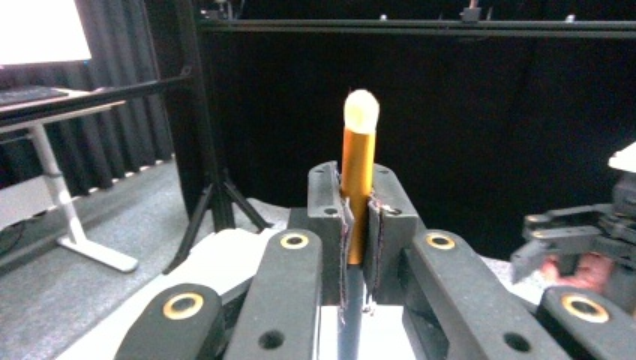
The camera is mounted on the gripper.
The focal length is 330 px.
[INFO] range the surface at x=243, y=54 to the surface at x=317, y=80: 0.3 m
[INFO] the surface at x=192, y=111 depth from viewpoint: 1.4 m
[INFO] camera-to-surface at x=236, y=236 distance: 0.6 m
[INFO] the surface at x=281, y=68 depth from viewpoint: 1.3 m
[INFO] farther from lens, the surface at x=242, y=29 or the surface at x=606, y=150: The surface at x=242, y=29
